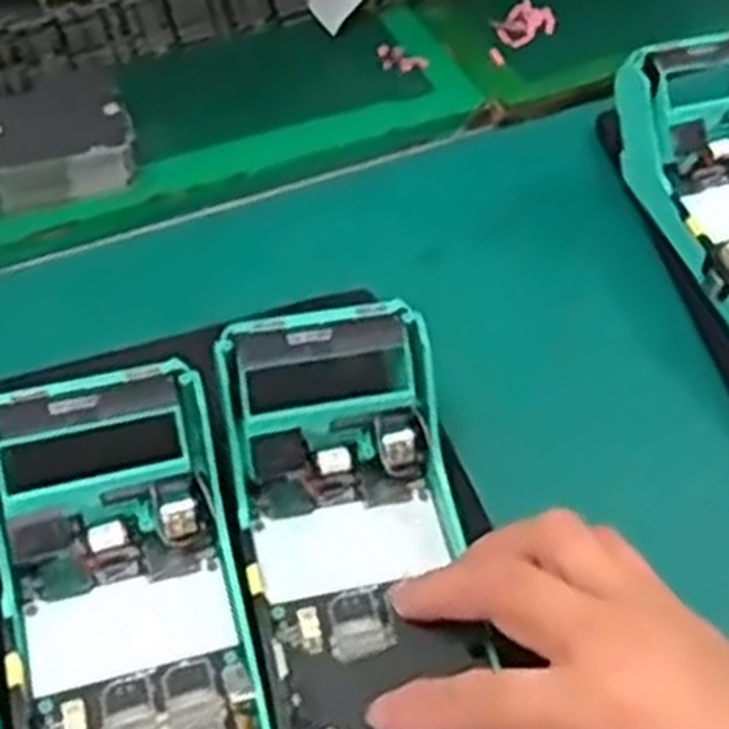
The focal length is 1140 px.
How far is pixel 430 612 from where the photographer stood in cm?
37.8

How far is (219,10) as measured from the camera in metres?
0.59

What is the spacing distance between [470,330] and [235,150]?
5.73 inches

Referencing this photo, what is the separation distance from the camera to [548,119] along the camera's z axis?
0.58 meters

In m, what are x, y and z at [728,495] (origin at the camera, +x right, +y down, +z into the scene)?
(0.147, 0.051, 0.469)

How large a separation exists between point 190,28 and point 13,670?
34.9 cm

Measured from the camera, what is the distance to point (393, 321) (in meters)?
0.41

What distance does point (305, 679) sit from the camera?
1.269 ft

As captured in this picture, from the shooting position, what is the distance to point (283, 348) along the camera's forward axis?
402 millimetres

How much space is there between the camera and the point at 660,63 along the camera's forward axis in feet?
1.68

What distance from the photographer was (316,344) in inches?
15.91

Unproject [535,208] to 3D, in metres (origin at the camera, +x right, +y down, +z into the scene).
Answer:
(0.083, -0.076, 0.548)

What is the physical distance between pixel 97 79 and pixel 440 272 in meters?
0.19

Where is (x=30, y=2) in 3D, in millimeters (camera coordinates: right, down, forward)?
(-162, -176, 536)

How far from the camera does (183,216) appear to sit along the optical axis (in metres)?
0.52

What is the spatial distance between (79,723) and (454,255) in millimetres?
262
